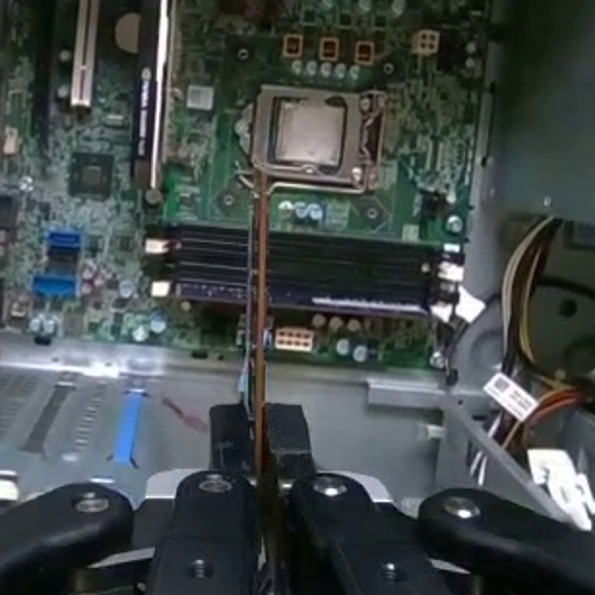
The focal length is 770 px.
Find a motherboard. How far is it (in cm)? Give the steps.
Position in the image: (194, 49)
Edges: (1, 94), (475, 143)
Span in the image = sqrt((475 - 1)^2 + (143 - 94)^2) = 477 px
True span ≈ 24.6 cm
Depth = focal length * true span / span in the image = 770 * 24.6 / 477 = 39.7 cm
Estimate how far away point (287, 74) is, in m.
0.392
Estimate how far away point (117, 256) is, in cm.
40.0
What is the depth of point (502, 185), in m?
0.382
